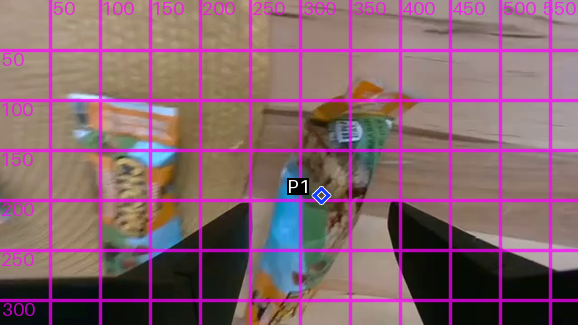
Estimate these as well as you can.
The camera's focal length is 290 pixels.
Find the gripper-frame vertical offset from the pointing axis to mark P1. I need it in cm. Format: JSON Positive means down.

{"down_cm": -1.0}

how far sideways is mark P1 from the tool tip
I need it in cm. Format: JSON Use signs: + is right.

{"right_cm": -0.1}

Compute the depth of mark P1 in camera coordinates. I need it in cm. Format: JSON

{"answer_cm": 10.0}

